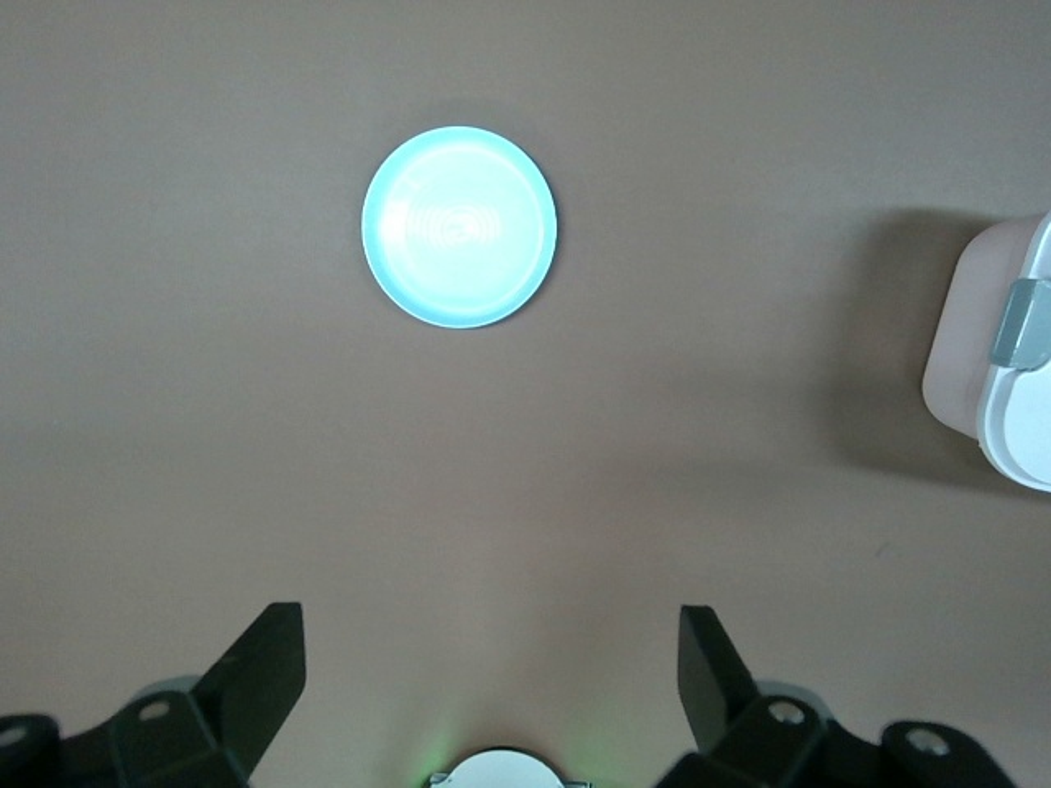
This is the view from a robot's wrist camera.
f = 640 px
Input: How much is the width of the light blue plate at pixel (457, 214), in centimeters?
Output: Approx. 18.4 centimeters.
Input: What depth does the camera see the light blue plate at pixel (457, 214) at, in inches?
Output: Approx. 23.9 inches.
